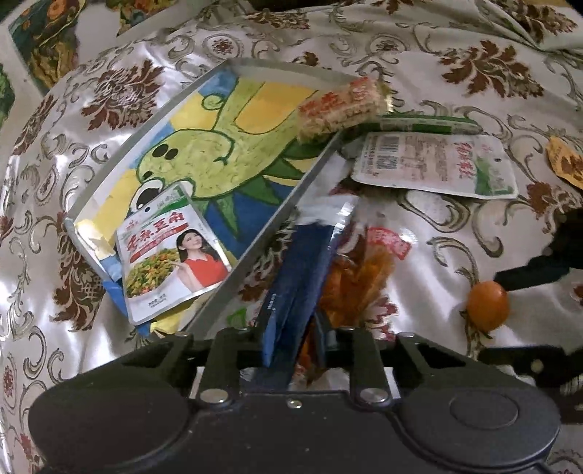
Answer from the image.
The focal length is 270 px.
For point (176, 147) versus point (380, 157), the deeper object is point (176, 147).
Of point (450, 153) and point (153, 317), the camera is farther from point (450, 153).
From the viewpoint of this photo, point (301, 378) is 18 cm away.
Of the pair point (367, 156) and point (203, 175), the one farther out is point (203, 175).
